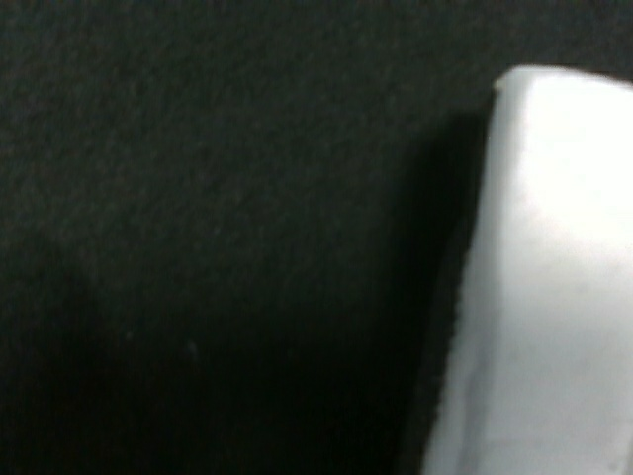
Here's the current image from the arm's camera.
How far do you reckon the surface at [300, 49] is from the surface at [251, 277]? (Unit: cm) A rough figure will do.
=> Somewhere around 3 cm.
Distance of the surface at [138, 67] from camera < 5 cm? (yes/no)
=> No.
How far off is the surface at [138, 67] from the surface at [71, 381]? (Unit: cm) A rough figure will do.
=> About 5 cm.
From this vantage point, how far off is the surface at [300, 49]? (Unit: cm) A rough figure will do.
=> It's roughly 9 cm from the lens.
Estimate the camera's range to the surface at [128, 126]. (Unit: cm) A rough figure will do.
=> Depth: 9 cm.
